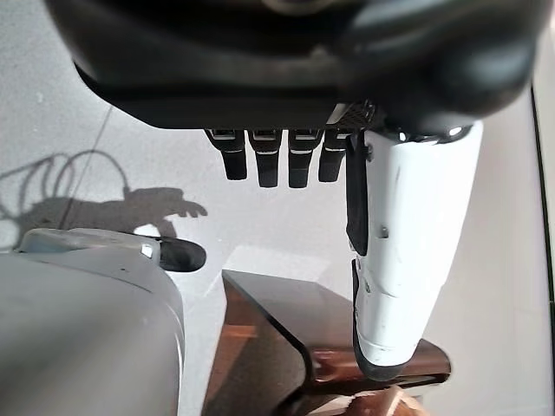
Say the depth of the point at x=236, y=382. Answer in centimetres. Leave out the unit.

60.1

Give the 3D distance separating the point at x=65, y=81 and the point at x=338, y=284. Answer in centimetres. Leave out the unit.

74.2

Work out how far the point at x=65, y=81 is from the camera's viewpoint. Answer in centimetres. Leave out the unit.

50.8

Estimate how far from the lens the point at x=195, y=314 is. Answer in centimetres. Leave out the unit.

57.7

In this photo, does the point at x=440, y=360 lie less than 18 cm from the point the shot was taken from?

no

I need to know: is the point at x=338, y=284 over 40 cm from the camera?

yes

